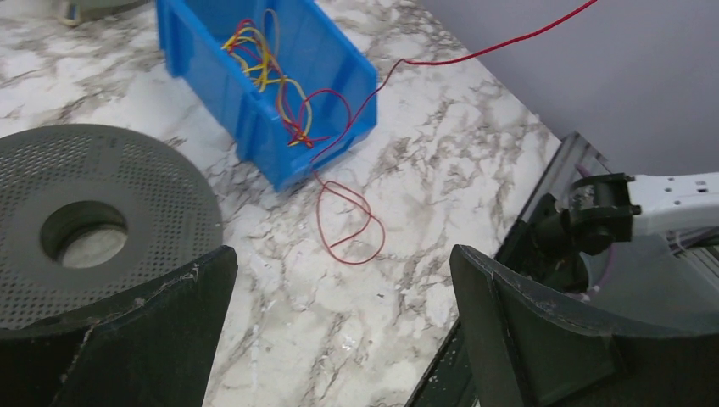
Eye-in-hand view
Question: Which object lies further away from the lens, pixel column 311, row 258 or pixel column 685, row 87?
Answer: Pixel column 685, row 87

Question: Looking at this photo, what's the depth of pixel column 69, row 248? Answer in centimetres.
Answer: 32.3 cm

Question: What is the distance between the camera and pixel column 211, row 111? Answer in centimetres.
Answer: 42.8 cm

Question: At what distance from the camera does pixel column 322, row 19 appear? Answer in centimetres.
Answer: 41.8 cm

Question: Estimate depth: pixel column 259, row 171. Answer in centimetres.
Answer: 42.9 cm

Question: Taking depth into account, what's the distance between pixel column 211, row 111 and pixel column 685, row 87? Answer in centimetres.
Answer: 73.8 cm

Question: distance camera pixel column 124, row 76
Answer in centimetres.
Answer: 41.2 cm

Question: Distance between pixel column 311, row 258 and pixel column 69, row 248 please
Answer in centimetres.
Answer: 22.3 cm

